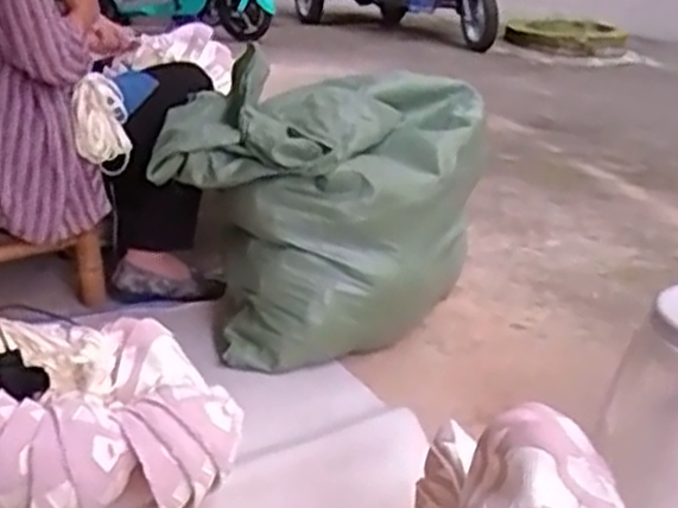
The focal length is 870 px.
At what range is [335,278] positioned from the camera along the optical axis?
1.452 m

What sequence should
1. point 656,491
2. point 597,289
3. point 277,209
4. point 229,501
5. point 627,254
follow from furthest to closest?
point 627,254 > point 597,289 > point 277,209 > point 229,501 > point 656,491

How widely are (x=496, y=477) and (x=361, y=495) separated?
1.236 ft

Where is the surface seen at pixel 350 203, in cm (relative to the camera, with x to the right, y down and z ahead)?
(1.9, -8.2, 140.8)

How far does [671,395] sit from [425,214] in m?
0.534

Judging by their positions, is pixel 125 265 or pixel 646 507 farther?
pixel 125 265

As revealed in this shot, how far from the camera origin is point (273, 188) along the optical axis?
1.396 m

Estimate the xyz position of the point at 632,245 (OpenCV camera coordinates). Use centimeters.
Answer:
(78.4, -2.4, 231.0)

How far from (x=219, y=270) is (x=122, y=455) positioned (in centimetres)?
78.5

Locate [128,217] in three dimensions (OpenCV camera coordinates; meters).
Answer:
(-0.443, -0.076, 1.842)

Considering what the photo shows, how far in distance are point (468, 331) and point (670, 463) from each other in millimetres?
718

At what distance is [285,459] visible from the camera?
1.255 meters

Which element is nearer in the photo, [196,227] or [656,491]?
[656,491]

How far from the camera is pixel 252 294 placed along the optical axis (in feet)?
4.996

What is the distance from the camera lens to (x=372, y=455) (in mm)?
1237

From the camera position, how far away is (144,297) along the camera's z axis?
5.566ft

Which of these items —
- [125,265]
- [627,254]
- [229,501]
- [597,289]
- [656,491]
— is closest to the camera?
[656,491]

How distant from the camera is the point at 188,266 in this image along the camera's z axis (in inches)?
69.92

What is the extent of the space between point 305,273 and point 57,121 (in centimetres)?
49.5

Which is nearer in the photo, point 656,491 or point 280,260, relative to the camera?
point 656,491

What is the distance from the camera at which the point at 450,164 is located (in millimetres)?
1524

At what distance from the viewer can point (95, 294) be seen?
5.528ft

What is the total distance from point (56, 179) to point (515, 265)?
3.767 ft
